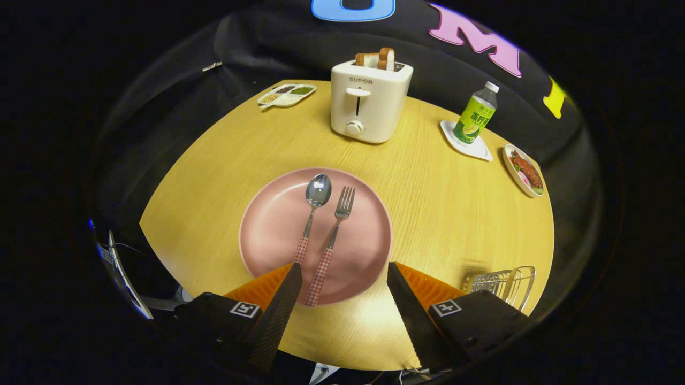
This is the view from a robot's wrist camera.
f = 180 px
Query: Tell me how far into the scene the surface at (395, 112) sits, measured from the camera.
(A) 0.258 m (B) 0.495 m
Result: A
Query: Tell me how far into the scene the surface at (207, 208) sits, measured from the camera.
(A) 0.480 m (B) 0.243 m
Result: B
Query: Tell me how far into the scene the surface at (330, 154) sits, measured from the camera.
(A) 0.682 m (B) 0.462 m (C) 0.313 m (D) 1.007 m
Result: C
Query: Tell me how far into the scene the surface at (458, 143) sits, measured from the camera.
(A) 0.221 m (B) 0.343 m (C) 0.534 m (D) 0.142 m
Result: B
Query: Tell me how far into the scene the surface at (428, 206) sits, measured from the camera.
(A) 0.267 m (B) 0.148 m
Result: A
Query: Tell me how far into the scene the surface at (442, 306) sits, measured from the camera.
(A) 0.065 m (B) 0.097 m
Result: A
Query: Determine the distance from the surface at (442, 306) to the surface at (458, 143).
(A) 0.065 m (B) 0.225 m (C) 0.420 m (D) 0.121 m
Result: C
